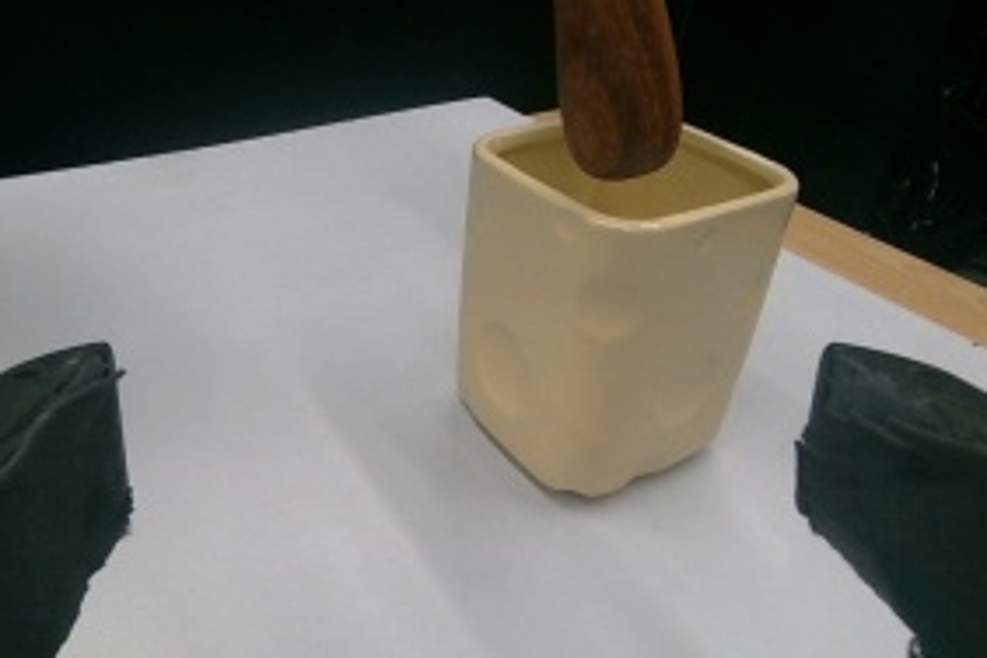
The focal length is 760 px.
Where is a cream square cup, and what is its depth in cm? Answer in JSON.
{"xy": [617, 271], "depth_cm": 21.0}
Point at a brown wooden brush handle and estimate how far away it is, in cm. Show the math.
Location: (614, 26)
Edges: (559, 43), (671, 38)
Apparent span = sqrt((671 - 559)^2 + (43 - 38)^2) = 112 px
True span: about 2.7 cm
Depth = focal length * true span / apparent span = 760 * 2.7 / 112 = 18.3 cm
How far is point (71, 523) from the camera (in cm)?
7.7
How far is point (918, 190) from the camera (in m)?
1.518
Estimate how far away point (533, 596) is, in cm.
23.5
